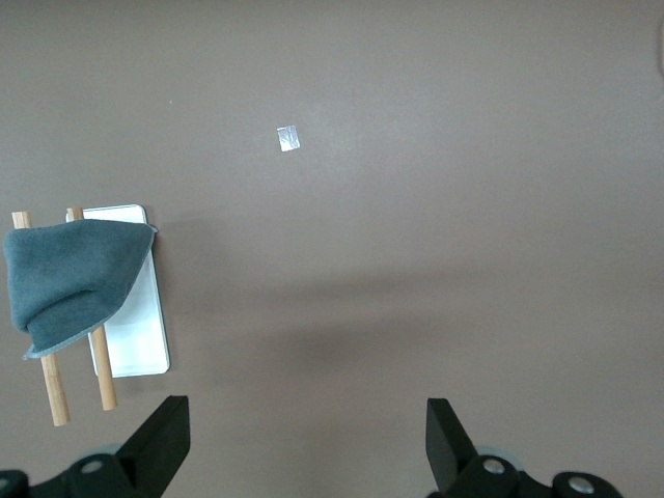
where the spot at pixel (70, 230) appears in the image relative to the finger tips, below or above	above
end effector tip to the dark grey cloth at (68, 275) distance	15.0 inches
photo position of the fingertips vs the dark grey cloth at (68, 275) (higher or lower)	lower
